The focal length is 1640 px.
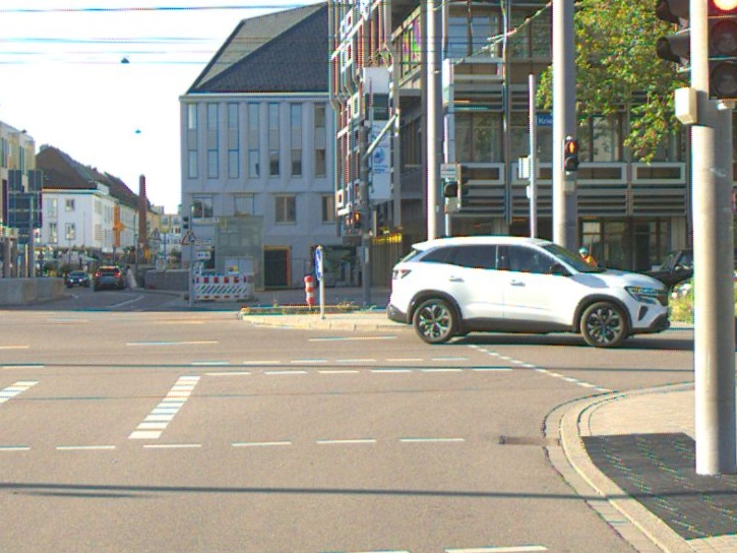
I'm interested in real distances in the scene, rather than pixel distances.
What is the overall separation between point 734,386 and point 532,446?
6.07 m

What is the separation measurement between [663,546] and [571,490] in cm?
197

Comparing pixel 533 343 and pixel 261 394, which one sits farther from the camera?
pixel 533 343

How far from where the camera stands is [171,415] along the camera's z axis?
15332 millimetres

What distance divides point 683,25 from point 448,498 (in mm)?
51319

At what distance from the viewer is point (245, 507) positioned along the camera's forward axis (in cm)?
987

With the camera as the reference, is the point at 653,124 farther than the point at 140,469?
Yes

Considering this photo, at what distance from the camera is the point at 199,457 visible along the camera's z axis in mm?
12200

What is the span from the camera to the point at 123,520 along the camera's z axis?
9.38m

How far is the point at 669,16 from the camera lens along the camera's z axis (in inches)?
2737

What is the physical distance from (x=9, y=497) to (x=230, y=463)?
2.26m

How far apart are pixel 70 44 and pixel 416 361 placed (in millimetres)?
14066

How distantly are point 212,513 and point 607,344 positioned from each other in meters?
16.6

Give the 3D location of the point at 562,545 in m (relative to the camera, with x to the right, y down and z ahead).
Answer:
(1.02, 1.35, 8.67)

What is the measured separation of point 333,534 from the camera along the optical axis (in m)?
8.91

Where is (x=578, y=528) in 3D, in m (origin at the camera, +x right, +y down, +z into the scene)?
(1.17, 1.34, 9.15)

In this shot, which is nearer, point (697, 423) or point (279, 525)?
point (279, 525)

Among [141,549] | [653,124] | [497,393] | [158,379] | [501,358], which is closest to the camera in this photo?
[141,549]

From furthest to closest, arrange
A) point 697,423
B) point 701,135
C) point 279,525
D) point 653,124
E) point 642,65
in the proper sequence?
point 701,135 > point 653,124 > point 642,65 > point 697,423 > point 279,525

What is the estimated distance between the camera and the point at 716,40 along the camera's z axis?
183ft

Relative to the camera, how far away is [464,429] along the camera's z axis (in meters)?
14.2

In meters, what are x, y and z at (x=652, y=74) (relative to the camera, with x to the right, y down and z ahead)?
(10.13, -6.86, 58.53)

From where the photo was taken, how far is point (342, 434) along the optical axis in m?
13.7
